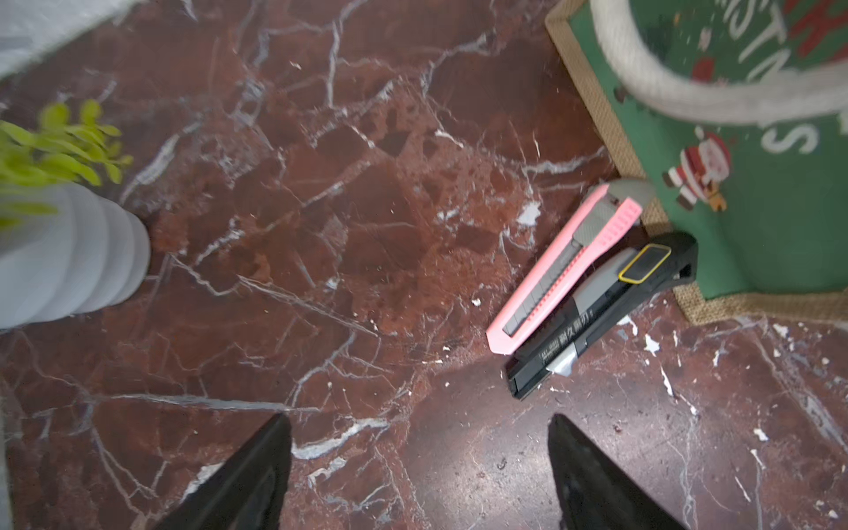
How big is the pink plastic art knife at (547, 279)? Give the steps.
Physical size ≈ 15.7 cm
Edges: (489, 344), (638, 179)
Apparent size = √((638 − 489)² + (344 − 179)²) = 222 px
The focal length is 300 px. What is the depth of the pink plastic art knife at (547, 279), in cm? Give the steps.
Depth = focal length × physical size / apparent size = 300 × 15.7 / 222 = 21.2 cm
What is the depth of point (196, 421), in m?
0.263
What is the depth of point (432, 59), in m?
0.265
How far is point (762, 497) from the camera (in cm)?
19.4
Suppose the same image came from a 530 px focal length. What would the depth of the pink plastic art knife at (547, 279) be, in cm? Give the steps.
Depth = focal length × physical size / apparent size = 530 × 15.7 / 222 = 37.5 cm
